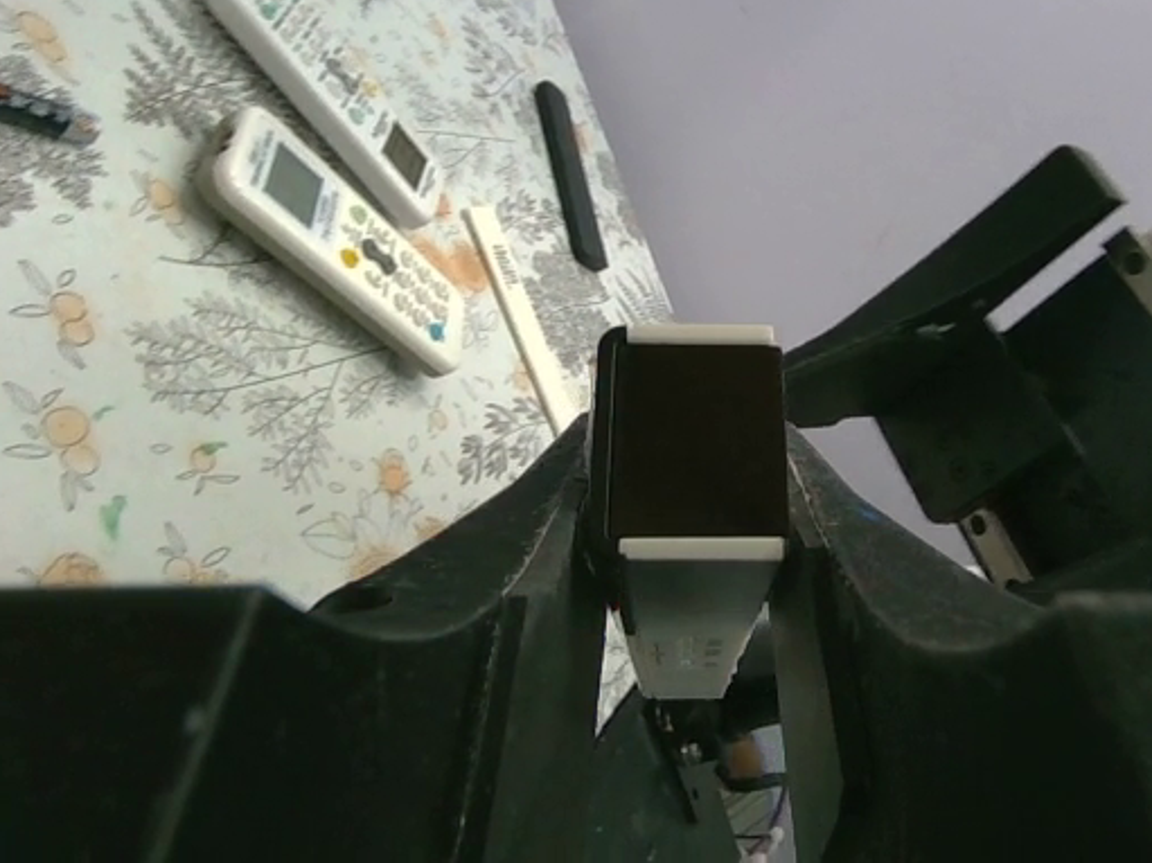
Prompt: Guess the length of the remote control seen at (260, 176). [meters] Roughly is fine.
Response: At full length, the remote control seen at (260, 176) measures close to 0.13 m.

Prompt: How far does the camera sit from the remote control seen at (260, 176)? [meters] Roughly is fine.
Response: From the lens, the remote control seen at (260, 176) is about 0.31 m away.

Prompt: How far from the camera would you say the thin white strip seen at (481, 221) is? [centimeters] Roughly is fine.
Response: Measured from the camera, the thin white strip seen at (481, 221) is 50 cm away.

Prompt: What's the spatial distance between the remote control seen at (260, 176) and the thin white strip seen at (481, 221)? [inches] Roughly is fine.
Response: The distance from the remote control seen at (260, 176) to the thin white strip seen at (481, 221) is 8 in.

